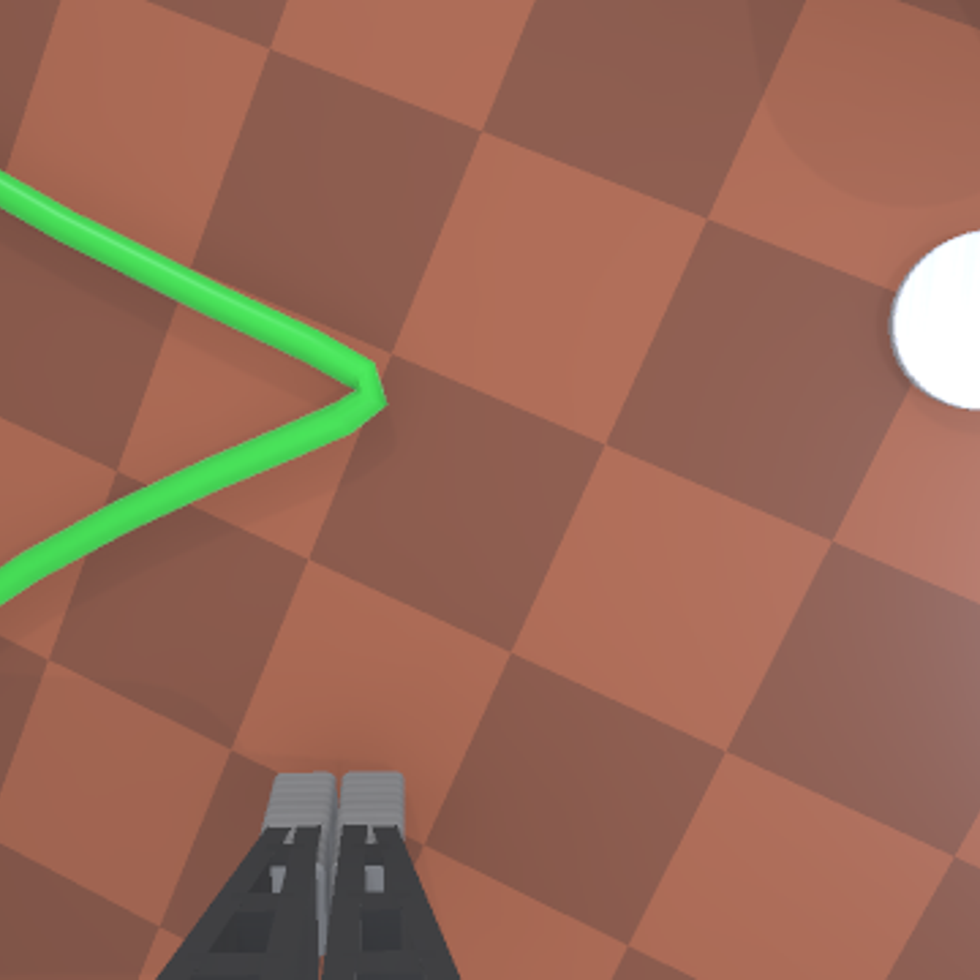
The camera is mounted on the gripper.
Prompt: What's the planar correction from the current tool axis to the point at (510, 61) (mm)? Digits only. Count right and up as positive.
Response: +24, +106

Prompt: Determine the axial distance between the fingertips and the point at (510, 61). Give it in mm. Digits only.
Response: 10

